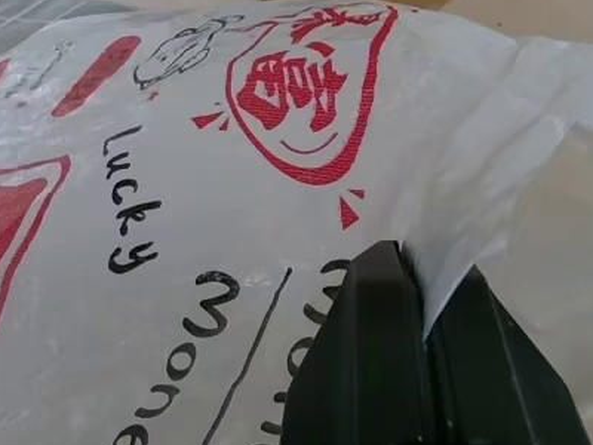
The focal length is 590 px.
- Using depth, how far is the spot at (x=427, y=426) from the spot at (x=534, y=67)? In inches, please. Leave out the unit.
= 3.8
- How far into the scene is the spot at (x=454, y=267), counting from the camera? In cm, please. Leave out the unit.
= 7.7
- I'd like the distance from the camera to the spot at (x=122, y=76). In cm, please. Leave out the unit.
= 18.4
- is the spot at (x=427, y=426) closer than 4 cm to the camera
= no
